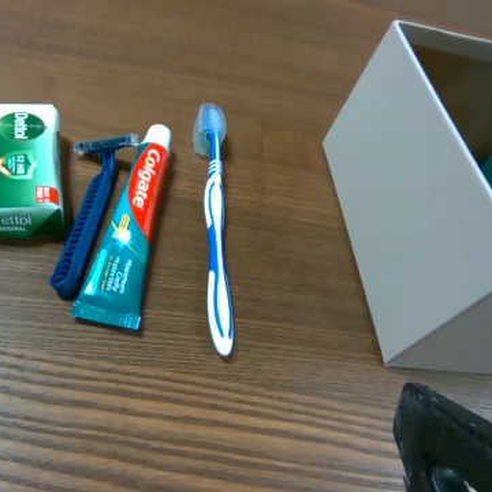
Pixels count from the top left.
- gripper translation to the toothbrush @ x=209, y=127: right 0.6 in; up 0.5 in; forward 9.4 in
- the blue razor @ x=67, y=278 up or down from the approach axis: down
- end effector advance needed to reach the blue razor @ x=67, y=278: 5.0 in
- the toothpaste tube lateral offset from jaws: left 1.6 in
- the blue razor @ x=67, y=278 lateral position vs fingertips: left 2.4 in
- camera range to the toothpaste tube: 8.9 in
